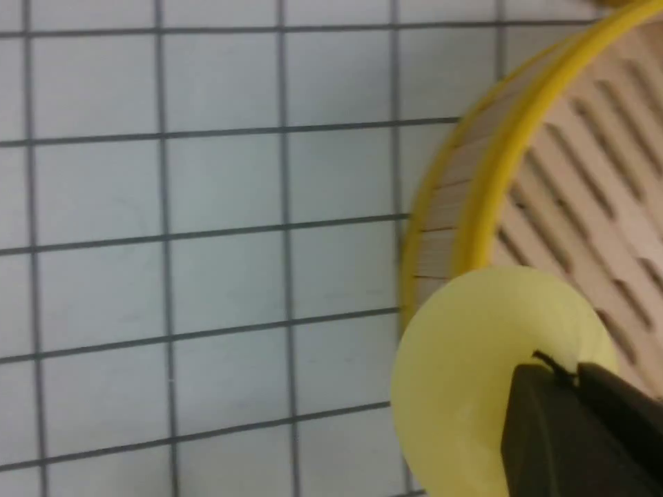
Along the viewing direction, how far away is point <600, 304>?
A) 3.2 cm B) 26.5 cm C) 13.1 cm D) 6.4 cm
B
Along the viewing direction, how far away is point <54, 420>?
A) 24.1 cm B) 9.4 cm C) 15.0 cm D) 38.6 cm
A
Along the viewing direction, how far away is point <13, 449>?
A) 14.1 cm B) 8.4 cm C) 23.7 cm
C
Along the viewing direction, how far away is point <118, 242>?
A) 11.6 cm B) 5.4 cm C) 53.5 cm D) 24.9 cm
D
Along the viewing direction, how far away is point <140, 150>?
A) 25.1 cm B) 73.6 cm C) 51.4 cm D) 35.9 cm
A
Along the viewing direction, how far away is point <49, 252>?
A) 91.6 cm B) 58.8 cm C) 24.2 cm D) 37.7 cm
C
